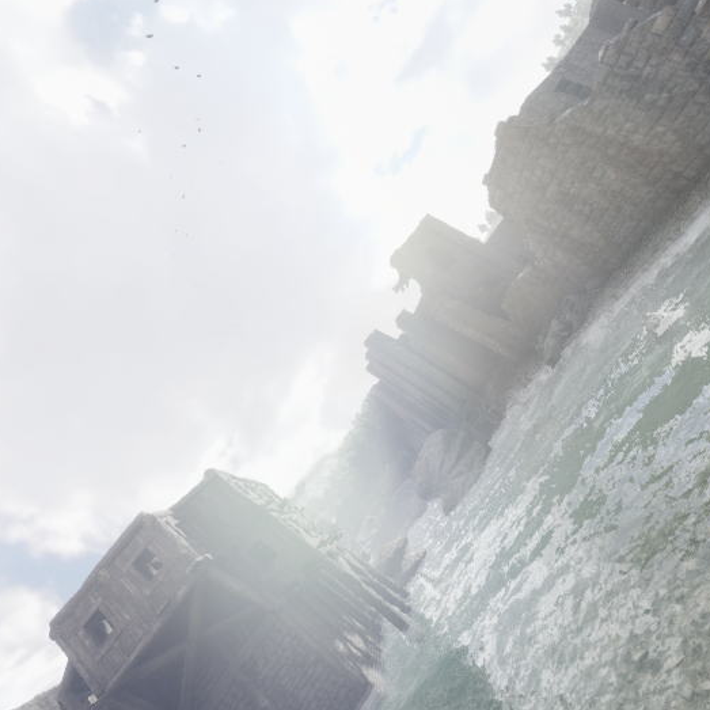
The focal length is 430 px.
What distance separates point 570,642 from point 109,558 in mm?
14814

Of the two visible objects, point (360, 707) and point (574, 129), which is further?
point (574, 129)

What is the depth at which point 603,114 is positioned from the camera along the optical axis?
1524 cm

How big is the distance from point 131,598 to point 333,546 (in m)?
9.43

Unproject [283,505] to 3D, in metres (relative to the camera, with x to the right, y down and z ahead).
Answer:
(-3.42, 7.08, 20.68)

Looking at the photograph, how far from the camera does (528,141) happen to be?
694 inches

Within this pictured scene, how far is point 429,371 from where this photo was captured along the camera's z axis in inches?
1704

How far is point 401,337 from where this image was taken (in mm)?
41734

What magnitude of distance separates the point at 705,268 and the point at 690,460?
7218mm

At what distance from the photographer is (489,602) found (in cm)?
1155

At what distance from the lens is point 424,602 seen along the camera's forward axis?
19152 millimetres

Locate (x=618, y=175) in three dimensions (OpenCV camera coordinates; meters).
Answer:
(9.92, -6.80, 16.59)

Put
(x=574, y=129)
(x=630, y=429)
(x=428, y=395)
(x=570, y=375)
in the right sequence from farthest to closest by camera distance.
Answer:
(x=428, y=395) → (x=570, y=375) → (x=574, y=129) → (x=630, y=429)

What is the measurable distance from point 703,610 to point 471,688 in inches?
238

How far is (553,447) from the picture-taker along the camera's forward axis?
16.0m

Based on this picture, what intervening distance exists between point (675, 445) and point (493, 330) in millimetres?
22268

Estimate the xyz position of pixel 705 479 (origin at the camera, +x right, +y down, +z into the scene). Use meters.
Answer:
(5.30, 1.87, 6.86)

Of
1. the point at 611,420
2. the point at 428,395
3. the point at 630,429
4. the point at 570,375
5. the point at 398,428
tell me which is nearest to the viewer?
the point at 630,429

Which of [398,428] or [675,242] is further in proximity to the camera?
[398,428]

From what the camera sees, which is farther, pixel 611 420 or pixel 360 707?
pixel 360 707

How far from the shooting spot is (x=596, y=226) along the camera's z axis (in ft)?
61.8

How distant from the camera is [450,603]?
15.3 meters

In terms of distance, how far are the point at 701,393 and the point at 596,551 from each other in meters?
3.67
